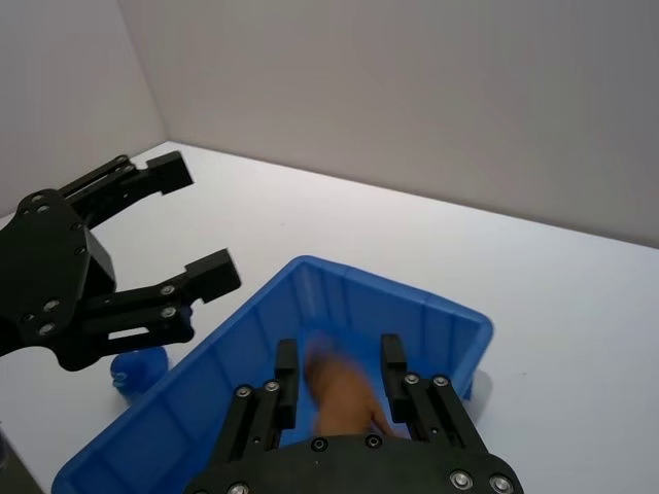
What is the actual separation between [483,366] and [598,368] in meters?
0.09

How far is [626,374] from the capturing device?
31.3 centimetres

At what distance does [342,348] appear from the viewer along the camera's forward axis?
1.199 feet

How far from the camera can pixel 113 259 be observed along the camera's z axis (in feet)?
1.76

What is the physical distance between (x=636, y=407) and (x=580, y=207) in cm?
22.5

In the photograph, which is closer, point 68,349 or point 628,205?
point 68,349

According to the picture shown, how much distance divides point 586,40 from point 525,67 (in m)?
0.05

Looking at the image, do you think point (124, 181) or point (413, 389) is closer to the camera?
point (413, 389)

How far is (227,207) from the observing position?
59.8 cm

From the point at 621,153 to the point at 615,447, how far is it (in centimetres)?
27.1

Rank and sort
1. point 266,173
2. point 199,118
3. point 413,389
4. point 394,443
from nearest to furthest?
1. point 394,443
2. point 413,389
3. point 266,173
4. point 199,118

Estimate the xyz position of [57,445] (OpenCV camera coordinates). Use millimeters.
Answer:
(-232, 169, 344)

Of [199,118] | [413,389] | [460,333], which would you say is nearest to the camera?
[413,389]

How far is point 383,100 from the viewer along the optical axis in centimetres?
50.9

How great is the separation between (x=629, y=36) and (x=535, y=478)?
36.1 cm

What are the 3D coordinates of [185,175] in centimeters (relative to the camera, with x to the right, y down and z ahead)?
(-7.6, -3.9, 21.7)

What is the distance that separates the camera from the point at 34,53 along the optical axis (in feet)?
2.04

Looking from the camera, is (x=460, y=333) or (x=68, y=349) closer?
(x=68, y=349)

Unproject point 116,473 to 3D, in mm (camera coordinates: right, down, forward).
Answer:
(-136, 146, 258)

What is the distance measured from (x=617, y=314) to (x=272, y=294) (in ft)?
1.00

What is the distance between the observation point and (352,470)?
10.3cm

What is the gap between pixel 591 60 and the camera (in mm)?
366

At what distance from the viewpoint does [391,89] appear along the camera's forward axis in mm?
493
